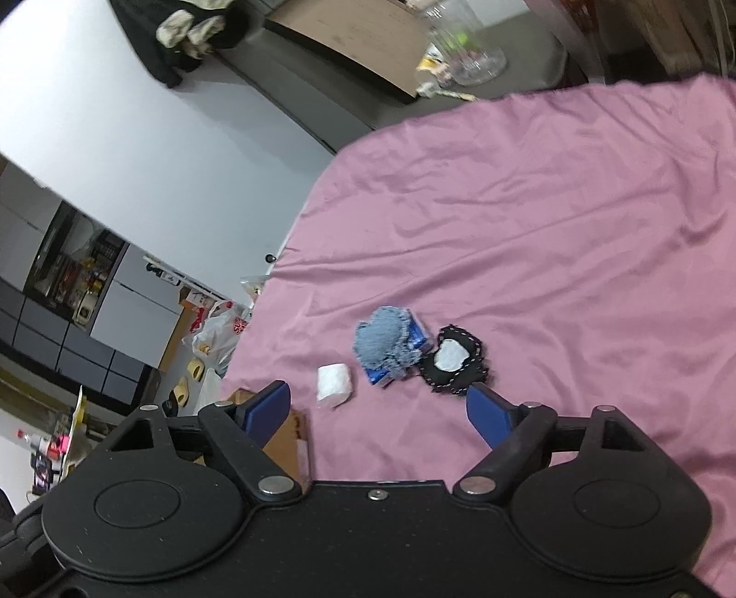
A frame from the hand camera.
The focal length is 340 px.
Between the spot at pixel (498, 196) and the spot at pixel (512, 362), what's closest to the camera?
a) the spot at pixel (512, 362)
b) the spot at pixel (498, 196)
a
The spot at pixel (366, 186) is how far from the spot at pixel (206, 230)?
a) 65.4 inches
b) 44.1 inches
b
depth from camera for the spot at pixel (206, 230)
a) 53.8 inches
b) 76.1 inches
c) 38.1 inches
a
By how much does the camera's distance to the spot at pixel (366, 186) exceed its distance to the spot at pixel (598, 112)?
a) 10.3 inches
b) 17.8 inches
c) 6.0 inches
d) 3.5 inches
a
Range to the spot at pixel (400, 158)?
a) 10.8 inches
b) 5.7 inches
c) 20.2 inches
c
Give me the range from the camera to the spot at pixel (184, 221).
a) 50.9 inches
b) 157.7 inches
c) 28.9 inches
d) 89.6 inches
a
